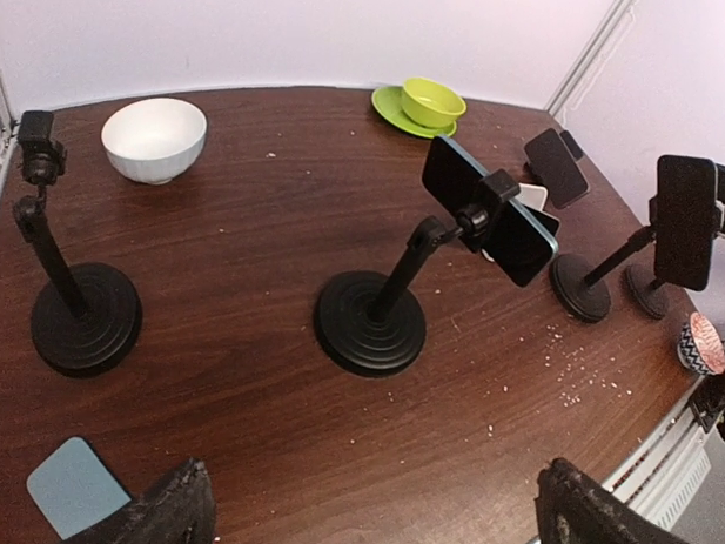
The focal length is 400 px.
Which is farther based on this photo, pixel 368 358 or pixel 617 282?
pixel 617 282

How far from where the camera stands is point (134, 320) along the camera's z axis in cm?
30.6

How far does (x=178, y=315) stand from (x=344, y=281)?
0.166 m

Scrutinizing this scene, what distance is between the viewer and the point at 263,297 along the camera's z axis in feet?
1.226

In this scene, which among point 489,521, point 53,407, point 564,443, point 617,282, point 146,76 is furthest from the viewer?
point 617,282

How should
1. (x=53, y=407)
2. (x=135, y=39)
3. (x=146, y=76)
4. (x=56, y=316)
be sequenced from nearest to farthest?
(x=53, y=407) → (x=56, y=316) → (x=135, y=39) → (x=146, y=76)

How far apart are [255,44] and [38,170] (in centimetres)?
43.6

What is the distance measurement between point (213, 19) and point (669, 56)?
0.920m

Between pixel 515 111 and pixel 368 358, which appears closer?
pixel 368 358

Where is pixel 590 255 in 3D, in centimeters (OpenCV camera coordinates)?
(37.4, -2.9, 57.7)

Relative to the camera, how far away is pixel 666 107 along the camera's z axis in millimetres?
652

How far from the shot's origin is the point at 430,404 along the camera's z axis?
358 mm

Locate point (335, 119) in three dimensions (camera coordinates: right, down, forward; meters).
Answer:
(-0.042, -0.235, 0.577)

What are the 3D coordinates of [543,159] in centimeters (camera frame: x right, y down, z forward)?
(31.4, -19.9, 62.2)

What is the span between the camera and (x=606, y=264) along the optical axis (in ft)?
1.518

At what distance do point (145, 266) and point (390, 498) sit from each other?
0.316 metres

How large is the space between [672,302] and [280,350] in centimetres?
71.1

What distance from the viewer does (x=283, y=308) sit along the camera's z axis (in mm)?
374

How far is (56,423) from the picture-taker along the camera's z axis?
0.246 meters

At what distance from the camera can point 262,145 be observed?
19.66 inches

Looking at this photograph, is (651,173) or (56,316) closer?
(56,316)

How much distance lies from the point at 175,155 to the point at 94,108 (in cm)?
25.6

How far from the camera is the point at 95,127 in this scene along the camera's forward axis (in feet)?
1.430
